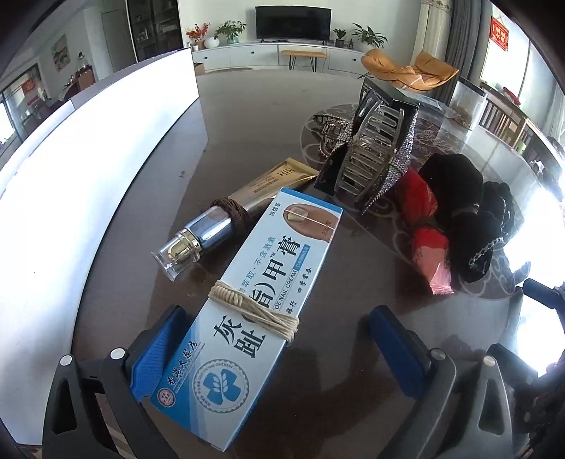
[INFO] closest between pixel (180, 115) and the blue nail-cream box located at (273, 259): the blue nail-cream box located at (273, 259)
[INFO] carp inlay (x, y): no carp inlay visible
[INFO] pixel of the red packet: (427, 243)
